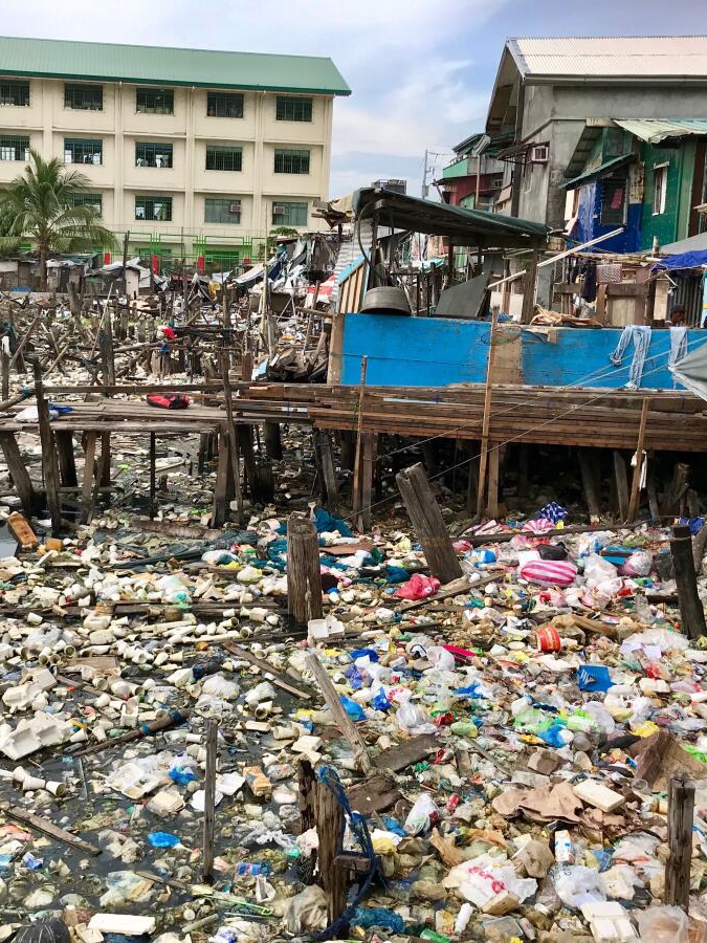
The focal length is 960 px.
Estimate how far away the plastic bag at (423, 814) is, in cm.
512.5
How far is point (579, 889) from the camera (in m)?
4.508
